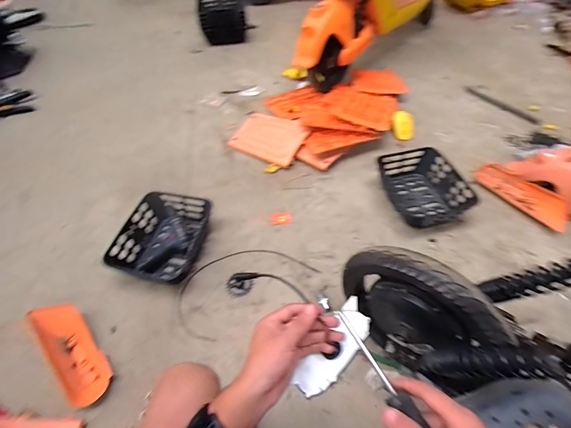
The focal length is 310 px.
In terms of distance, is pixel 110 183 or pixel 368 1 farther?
pixel 368 1

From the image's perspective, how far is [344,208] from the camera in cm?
118.1

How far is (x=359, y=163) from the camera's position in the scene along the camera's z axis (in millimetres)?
1280

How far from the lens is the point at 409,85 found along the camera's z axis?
1608 mm

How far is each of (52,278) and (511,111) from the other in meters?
2.110

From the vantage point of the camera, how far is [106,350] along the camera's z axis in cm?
88.5

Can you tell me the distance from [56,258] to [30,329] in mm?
254

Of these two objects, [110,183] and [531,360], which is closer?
[531,360]

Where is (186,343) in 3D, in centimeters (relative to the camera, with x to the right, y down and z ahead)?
(-29.6, 38.4, 91.1)

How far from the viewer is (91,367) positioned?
85.4 centimetres

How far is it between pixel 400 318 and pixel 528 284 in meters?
0.250

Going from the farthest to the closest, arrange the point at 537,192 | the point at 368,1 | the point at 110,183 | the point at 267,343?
the point at 368,1 → the point at 110,183 → the point at 537,192 → the point at 267,343

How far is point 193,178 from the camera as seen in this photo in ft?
4.224

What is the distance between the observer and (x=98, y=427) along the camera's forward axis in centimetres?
78.3

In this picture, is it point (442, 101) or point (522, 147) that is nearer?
point (522, 147)

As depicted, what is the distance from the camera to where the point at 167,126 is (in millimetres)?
1661

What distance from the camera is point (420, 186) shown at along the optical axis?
4.024ft

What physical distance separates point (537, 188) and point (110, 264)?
1507 mm

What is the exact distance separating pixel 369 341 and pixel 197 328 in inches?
19.87

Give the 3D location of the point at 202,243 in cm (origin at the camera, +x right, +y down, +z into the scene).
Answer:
(-29.6, 10.5, 109.4)

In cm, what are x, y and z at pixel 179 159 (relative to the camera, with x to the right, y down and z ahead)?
(-47.5, -24.7, 137.3)

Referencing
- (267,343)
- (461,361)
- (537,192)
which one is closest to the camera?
(267,343)

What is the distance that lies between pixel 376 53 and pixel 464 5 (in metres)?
0.763
